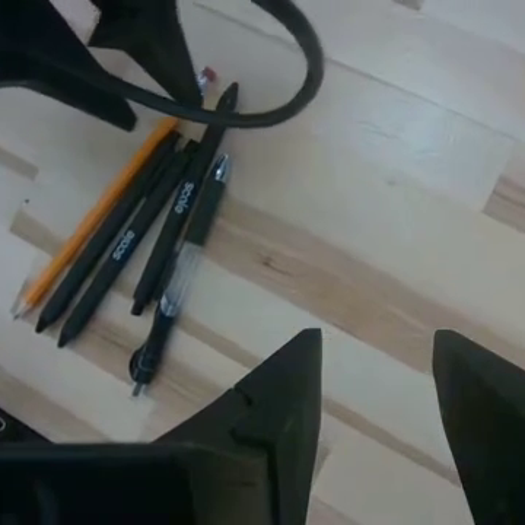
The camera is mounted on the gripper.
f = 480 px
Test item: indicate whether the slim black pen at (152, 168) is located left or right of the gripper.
left

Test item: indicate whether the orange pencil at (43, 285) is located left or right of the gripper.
left

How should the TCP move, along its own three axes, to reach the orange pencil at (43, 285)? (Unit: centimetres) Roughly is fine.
left: 19cm, then down: 6cm, then forward: 17cm

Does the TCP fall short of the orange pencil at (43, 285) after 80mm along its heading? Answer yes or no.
yes

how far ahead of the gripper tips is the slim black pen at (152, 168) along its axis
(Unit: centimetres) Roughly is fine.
approx. 18cm

